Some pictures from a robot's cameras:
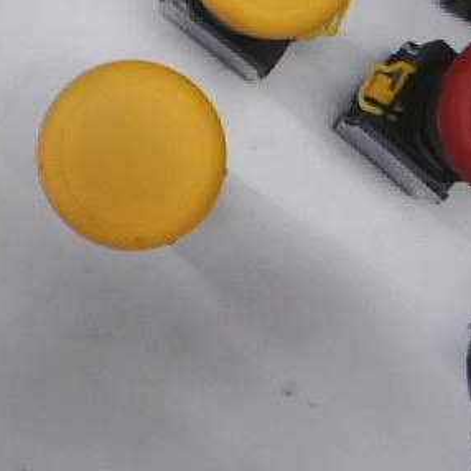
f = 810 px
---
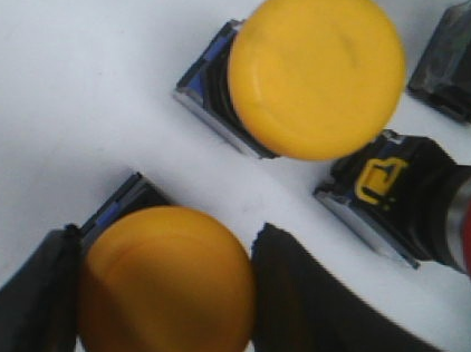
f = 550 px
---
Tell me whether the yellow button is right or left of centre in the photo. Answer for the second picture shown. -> right
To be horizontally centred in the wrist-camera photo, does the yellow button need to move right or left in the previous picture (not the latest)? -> right
